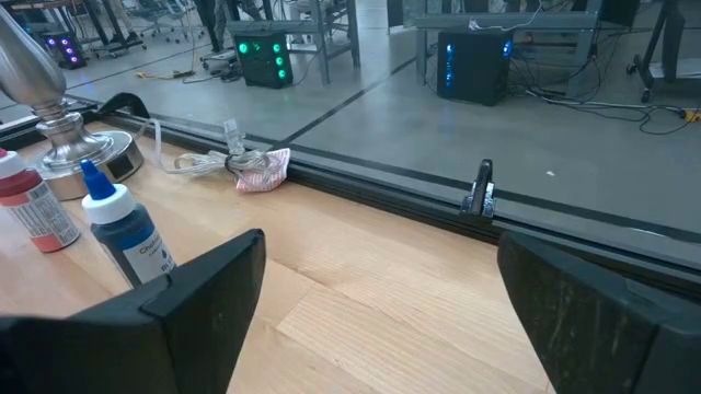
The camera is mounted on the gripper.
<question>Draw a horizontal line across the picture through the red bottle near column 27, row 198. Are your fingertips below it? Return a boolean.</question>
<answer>True</answer>
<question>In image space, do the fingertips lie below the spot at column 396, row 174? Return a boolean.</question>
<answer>True</answer>
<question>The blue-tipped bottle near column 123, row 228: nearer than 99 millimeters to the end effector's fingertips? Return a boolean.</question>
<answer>False</answer>
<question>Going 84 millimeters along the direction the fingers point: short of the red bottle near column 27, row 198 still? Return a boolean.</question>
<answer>True</answer>
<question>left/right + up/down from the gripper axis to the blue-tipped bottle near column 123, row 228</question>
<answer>Left: 162 millimeters; down: 45 millimeters</answer>
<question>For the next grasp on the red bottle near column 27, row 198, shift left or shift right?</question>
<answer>Left</answer>
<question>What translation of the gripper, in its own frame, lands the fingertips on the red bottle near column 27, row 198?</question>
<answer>Left: 304 millimeters; down: 56 millimeters; forward: 201 millimeters</answer>
